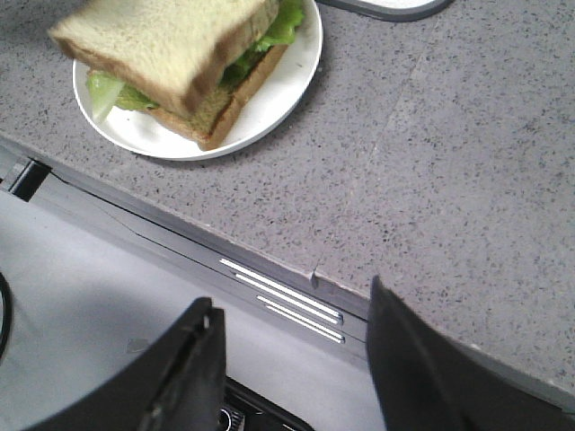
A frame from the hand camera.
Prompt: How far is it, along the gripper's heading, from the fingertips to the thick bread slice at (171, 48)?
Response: Something like 17.4 centimeters.

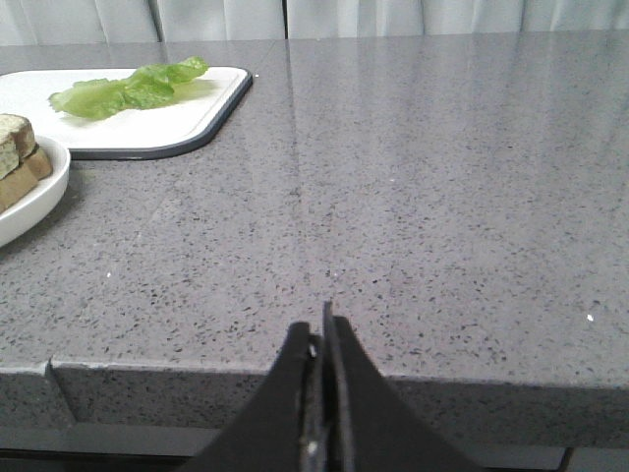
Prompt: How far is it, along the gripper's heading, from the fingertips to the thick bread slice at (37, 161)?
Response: Something like 23.1 centimeters.

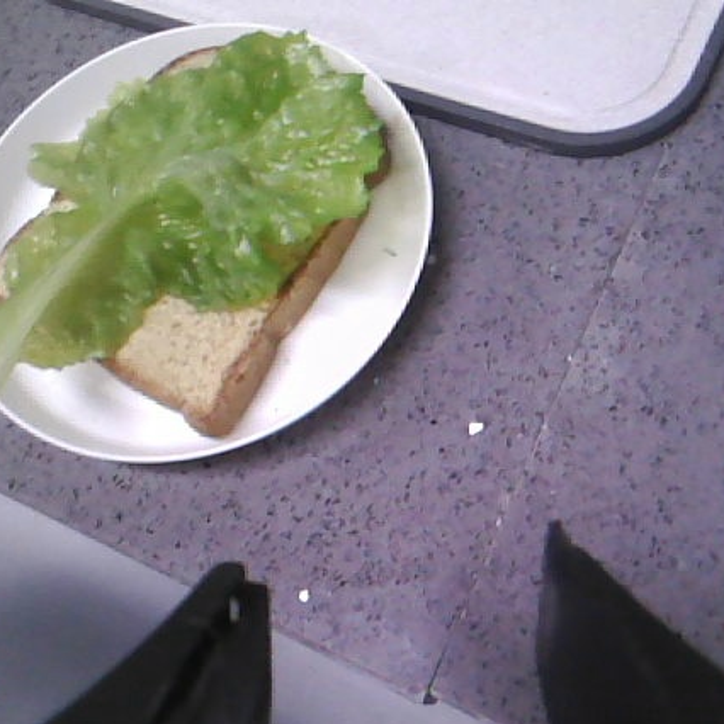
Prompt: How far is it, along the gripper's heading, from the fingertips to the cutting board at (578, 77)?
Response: Something like 24.5 centimeters.

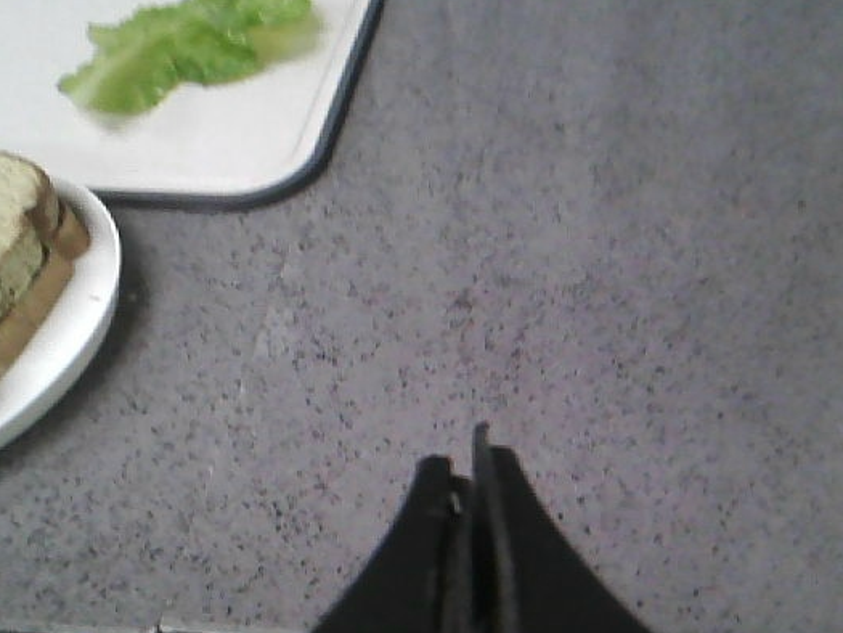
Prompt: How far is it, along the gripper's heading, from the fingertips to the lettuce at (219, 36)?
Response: Something like 37.2 centimeters.

